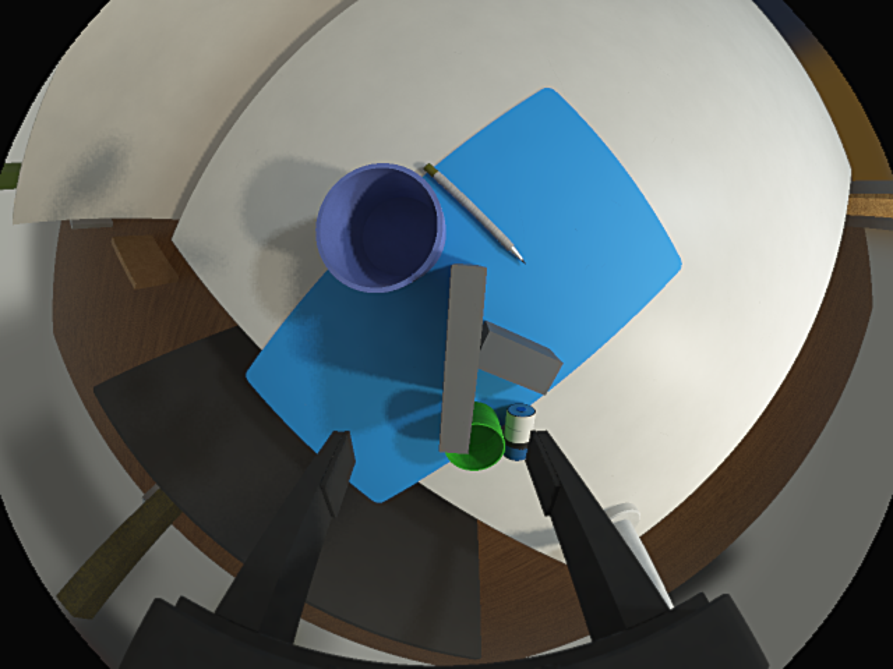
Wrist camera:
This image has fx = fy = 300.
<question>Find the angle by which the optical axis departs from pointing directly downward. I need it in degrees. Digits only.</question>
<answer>15</answer>
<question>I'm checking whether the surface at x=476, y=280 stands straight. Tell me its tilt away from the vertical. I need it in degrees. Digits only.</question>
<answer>90</answer>
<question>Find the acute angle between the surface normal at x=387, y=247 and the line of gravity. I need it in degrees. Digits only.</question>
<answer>0</answer>
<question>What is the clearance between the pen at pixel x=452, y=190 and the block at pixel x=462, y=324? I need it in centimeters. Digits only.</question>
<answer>3.2</answer>
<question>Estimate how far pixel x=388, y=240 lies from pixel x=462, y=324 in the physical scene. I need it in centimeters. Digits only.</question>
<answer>15.1</answer>
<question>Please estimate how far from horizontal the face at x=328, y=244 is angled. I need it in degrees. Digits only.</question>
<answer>89</answer>
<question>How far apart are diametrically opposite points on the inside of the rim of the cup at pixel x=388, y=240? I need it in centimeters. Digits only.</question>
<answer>9.0</answer>
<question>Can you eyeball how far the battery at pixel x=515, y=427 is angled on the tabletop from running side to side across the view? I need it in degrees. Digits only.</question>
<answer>90</answer>
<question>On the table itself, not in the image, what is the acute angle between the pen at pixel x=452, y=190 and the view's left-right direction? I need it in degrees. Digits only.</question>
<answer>45</answer>
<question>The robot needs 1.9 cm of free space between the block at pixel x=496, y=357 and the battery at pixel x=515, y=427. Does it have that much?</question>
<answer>Yes</answer>
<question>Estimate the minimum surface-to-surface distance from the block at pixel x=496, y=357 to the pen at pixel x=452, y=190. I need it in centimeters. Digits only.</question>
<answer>7.1</answer>
